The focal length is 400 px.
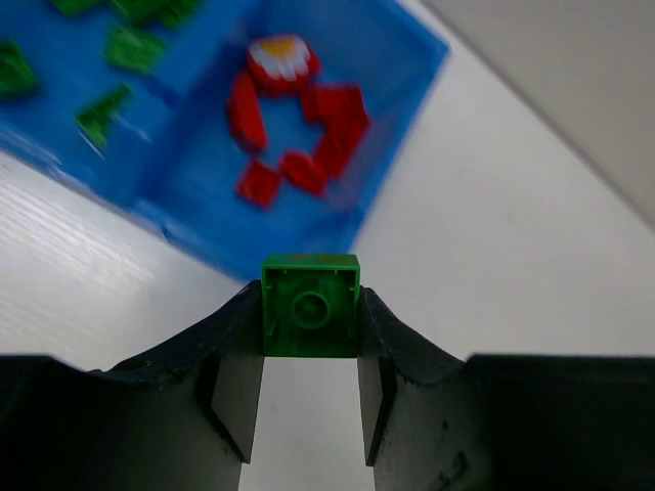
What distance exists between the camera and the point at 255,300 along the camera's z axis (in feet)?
0.406

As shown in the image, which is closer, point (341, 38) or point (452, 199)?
point (341, 38)

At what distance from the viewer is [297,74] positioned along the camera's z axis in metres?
0.354

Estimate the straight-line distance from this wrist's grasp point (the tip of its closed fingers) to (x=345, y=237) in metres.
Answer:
0.126

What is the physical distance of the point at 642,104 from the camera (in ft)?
1.440

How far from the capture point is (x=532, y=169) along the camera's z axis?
1.632ft

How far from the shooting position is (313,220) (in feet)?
1.163

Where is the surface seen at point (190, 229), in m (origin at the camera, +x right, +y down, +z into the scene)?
(-0.099, -0.014, 0.290)

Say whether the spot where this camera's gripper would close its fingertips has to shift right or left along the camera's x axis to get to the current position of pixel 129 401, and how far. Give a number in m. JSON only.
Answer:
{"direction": "left", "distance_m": 0.017}

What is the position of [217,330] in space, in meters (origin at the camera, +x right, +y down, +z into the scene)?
(-0.026, 0.020, 0.096)

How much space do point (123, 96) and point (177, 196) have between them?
0.086 m

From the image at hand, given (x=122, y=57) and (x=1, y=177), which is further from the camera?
(x=122, y=57)

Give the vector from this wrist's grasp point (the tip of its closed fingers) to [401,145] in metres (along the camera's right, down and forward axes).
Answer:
(0.061, -0.094, 0.150)

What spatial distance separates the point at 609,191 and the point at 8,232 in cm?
67.8

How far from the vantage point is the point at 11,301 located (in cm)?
28.9

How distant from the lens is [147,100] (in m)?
0.231

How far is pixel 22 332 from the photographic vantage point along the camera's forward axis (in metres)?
0.289

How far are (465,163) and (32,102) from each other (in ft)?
1.351

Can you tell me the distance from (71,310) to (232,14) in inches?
9.54

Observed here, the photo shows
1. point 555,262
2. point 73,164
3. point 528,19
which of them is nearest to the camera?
point 73,164

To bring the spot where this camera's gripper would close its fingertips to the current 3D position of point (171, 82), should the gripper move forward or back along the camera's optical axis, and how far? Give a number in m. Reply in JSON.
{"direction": "forward", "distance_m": 0.087}

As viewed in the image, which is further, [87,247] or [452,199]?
[452,199]

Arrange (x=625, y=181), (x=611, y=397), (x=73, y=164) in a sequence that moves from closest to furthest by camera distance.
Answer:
(x=611, y=397) < (x=73, y=164) < (x=625, y=181)

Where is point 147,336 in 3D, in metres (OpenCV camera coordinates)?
(-0.144, 0.069, 0.320)

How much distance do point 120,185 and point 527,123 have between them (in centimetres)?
47.2

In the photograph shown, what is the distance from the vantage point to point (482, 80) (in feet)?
1.580

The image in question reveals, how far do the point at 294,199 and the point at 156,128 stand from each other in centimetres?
15.7
